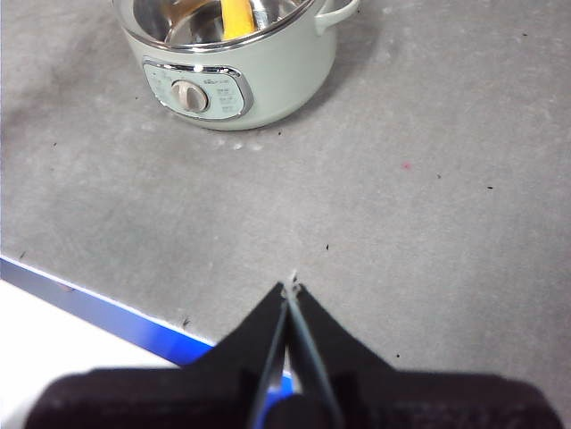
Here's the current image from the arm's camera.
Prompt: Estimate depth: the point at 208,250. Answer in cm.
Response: 43.5 centimeters

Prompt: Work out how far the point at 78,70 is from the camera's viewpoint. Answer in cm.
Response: 59.5 centimeters

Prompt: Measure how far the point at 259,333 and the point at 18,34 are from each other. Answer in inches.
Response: 30.8 inches

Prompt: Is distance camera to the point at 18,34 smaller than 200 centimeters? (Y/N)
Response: Y

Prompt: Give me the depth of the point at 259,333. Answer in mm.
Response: 94 millimeters

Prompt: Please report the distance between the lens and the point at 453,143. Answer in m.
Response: 0.458 meters

